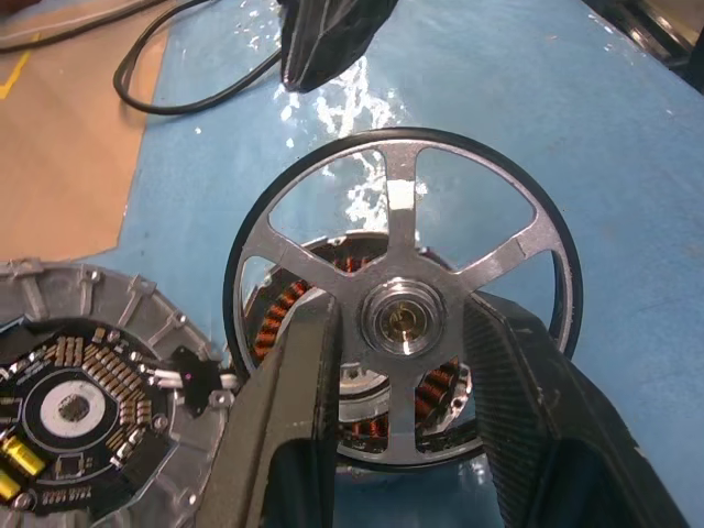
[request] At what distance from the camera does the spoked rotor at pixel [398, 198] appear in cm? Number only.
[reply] 10.1
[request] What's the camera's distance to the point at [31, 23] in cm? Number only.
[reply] 51.7
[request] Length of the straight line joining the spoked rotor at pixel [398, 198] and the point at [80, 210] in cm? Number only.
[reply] 26.4
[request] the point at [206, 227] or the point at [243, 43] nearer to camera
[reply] point at [206, 227]
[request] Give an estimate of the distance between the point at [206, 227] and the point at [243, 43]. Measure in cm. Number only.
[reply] 22.8
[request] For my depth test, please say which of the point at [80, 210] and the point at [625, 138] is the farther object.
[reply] point at [80, 210]
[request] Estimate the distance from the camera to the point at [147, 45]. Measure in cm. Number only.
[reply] 42.4
